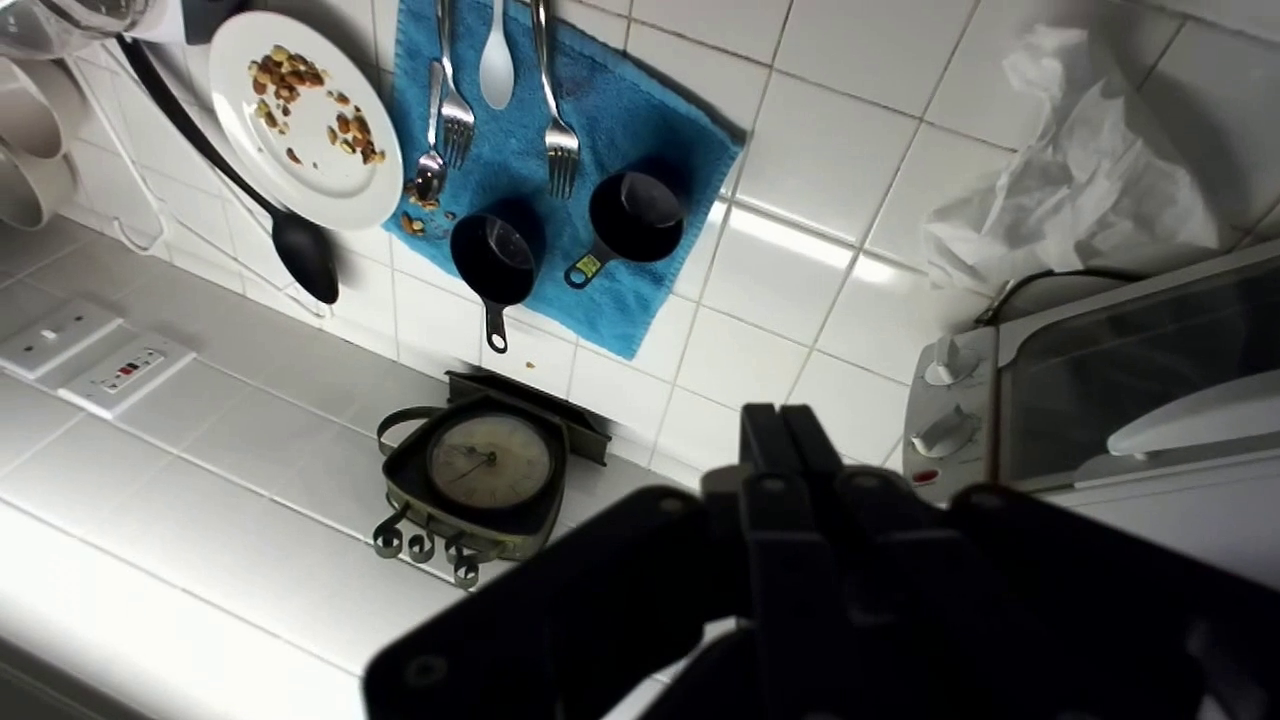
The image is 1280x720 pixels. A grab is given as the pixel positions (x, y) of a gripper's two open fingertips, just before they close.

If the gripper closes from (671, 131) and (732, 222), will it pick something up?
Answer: No

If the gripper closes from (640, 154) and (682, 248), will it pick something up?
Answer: Yes

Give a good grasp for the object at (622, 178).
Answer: [[601, 170], [691, 230]]

